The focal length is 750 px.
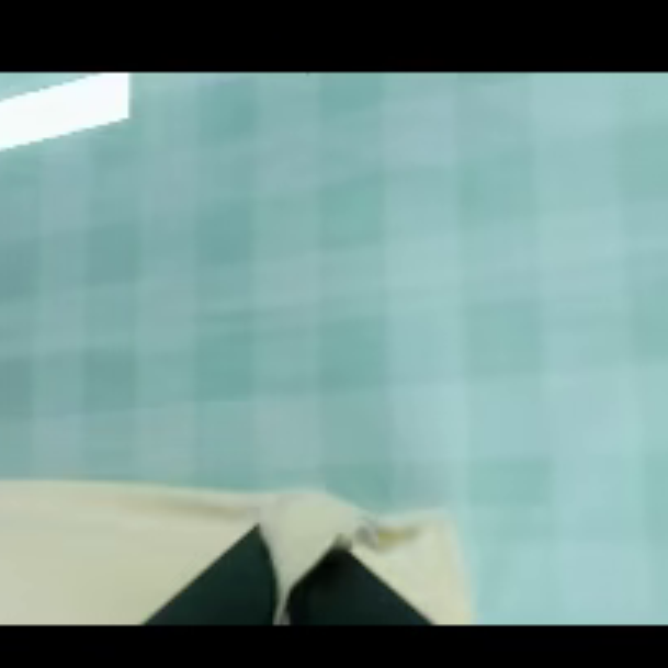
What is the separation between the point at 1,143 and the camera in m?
0.518

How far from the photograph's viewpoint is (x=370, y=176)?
1.417 feet

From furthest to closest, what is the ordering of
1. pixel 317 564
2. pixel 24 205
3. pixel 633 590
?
pixel 24 205 > pixel 633 590 > pixel 317 564

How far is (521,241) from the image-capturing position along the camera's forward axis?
1.314 feet

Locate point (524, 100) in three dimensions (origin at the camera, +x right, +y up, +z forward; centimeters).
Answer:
(9.9, 12.1, 41.3)

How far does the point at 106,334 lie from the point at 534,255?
10.07 inches

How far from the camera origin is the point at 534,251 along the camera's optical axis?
1.304 ft

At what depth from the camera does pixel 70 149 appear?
49.8 cm

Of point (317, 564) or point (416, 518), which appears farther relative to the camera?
point (416, 518)

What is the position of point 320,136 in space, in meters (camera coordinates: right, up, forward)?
(-0.008, 0.114, 0.445)

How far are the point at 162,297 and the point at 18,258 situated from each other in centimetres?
11.7

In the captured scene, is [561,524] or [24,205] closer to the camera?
[561,524]

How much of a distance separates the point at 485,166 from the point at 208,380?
19.2cm

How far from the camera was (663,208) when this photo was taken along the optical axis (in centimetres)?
38.2

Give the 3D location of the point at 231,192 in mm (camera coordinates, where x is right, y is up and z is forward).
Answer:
(-61, 85, 456)

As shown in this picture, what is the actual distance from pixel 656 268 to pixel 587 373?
5.9 centimetres

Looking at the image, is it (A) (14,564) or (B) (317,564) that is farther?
(A) (14,564)

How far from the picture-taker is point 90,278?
476mm

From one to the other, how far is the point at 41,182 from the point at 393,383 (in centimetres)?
27.8

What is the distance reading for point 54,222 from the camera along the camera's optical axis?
49.1cm

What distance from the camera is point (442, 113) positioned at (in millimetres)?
426

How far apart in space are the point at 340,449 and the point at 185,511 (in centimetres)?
9.6

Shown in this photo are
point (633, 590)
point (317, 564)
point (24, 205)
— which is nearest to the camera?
point (317, 564)
